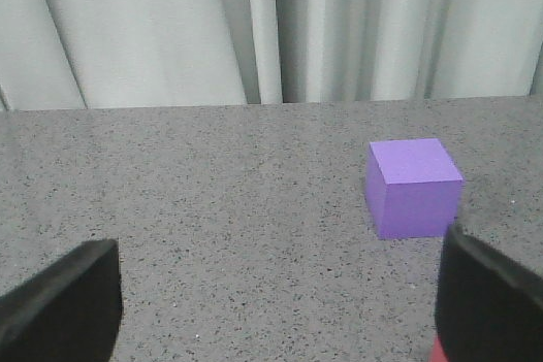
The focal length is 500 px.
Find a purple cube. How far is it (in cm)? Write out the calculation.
Pixel: (414, 183)
Endpoints: (412, 139), (416, 236)
Apparent size = √((416 − 412)² + (236 − 139)²) = 97 px
Real size ≈ 8.2 cm
Depth = focal length × real size ÷ apparent size = 500 × 8.2 ÷ 97 = 42.3 cm
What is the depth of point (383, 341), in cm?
34.6
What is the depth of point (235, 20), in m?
0.596
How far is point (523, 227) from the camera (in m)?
0.434
